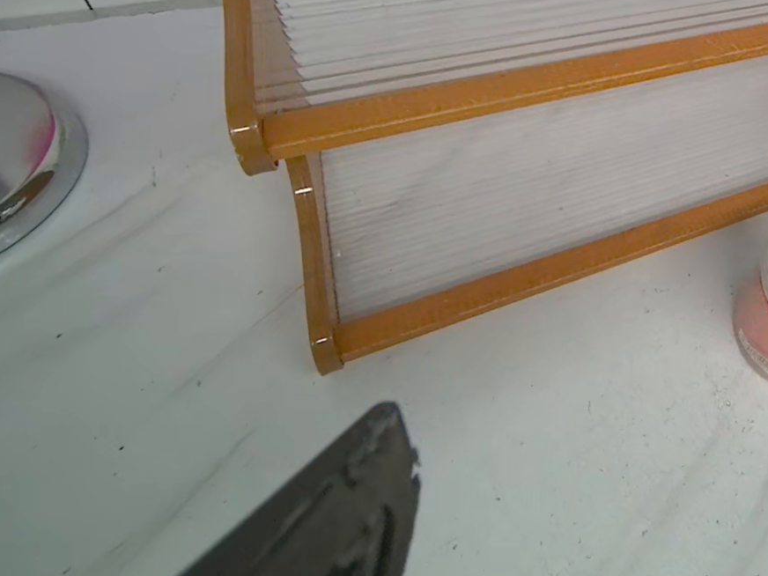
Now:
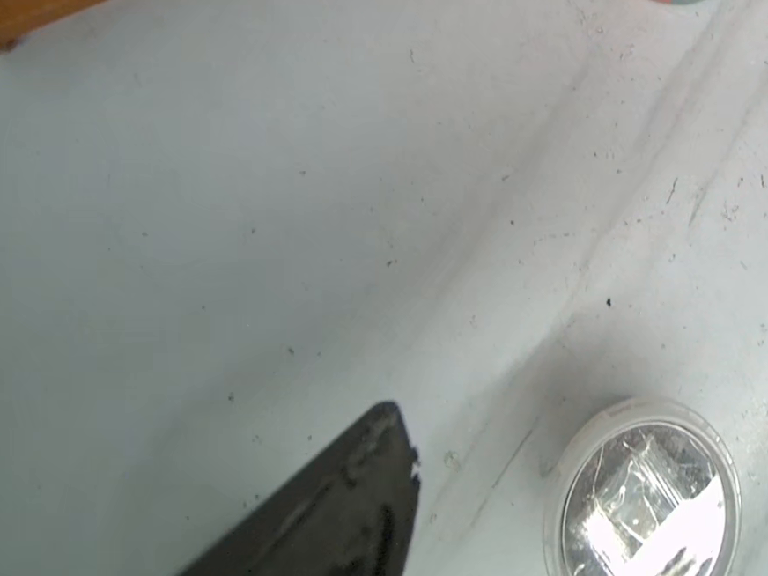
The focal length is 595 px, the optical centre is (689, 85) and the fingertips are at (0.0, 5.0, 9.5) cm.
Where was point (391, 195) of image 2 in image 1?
[557, 533]
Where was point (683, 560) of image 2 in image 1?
out of view
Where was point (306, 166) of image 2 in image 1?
[501, 493]
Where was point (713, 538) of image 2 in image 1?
out of view
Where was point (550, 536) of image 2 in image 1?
out of view
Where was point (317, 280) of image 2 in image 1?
out of view
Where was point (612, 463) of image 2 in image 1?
out of view
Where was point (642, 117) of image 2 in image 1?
[757, 491]
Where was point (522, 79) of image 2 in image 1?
[666, 440]
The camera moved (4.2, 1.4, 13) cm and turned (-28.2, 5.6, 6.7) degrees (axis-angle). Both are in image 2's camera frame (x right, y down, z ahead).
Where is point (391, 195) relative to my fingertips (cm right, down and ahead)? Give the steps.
Match in image 1: (557, 533)
Lens distortion: small
With the camera's turn undone = (557, 533) rotated by (28.2, -5.6, -6.7) degrees = (555, 194)
Disparity in x = 555 - 391 = 164 px
Pixels from centre = 555 - 689 = -134 px
Depth = (focal length × move right - pixels from centre × move ahead) / disparity = (595 × 4.2 - (-134) × 13) / 164 = (2499 - (-1742)) / 164 = 4241 / 164 = 25.9 cm
Right of the camera ≈ -13.0 cm
Down from the camera ≈ 4.5 cm
Offset = (right, down, depth) - fingertips = (-13.0, 4.5, 25.9) - (0.0, 5.0, 9.5) = (-13.0, -0.5, 16.4) cm
Between the fingers? no
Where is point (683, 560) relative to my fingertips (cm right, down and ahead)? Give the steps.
Match in image 1: out of view, so can't triangulate
Depth by eye ≈ 20.5 cm
Right of the camera ≈ -0.3 cm
Down from the camera ≈ 15.4 cm
Offset = (right, down, depth) - fingertips = (-0.3, 15.4, 20.5) - (0.0, 5.0, 9.5) = (-0.3, 10.4, 11.0) cm
Between the fingers? no
